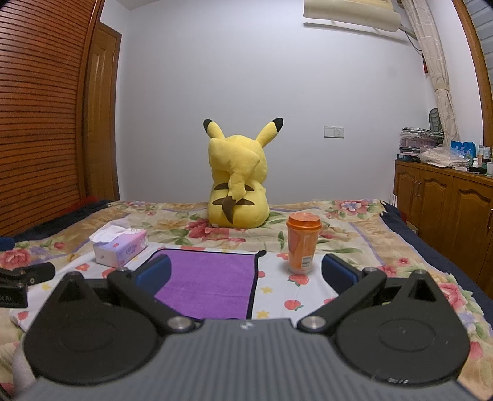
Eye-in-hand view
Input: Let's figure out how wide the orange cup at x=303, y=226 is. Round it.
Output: 7 centimeters
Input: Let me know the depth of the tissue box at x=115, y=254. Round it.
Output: 50 centimeters
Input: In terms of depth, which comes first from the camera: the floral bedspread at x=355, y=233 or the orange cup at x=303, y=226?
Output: the orange cup
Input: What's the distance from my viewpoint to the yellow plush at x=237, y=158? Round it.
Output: 80 centimeters
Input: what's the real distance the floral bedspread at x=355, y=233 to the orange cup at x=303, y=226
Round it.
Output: 41 centimeters
